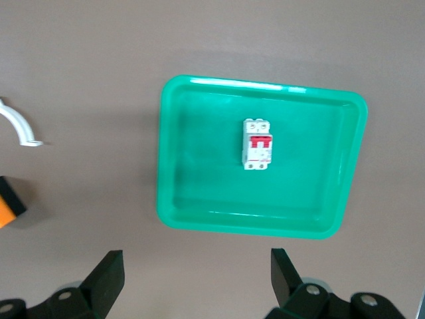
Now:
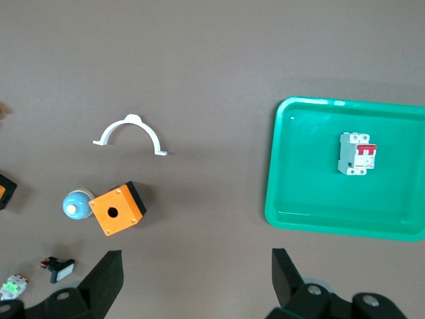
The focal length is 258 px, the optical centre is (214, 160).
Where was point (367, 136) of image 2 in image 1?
[266, 124]
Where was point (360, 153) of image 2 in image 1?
[253, 145]
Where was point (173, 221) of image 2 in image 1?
[60, 220]
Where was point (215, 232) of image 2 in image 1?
[109, 232]
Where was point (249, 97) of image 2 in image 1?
[133, 75]
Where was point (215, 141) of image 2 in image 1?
[97, 129]
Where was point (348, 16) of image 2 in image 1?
out of view
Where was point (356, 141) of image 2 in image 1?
[255, 130]
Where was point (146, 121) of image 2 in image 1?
[10, 103]
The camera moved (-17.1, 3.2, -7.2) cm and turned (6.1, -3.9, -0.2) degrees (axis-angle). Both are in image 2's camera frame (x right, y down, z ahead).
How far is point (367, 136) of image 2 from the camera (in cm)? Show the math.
In image 1: (266, 124)
Lens distortion: small
With the camera's turn undone = (266, 124) rotated by (-6.1, 3.9, 0.2) degrees = (284, 152)
Disparity in x = 284 - 367 = -83 px
Pixels from centre = 284 - 214 = 70 px
Depth = (focal length * move right - pixels from centre * move ahead) / disparity = (258 * (-17.1) - 70 * (-7.2)) / (-83) = (-4411.8 - (-504)) / (-83) = -3907.8 / (-83) = 47.1 cm
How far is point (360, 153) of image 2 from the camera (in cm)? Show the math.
In image 1: (253, 145)
Lens distortion: small
With the camera's turn undone = (253, 145) rotated by (-6.1, 3.9, 0.2) degrees = (271, 173)
Disparity in x = 271 - 360 = -89 px
Pixels from centre = 271 - 214 = 57 px
Depth = (focal length * move right - pixels from centre * move ahead) / disparity = (258 * (-17.1) - 57 * (-7.2)) / (-89) = (-4411.8 - (-410.4)) / (-89) = -4001.4 / (-89) = 45.0 cm
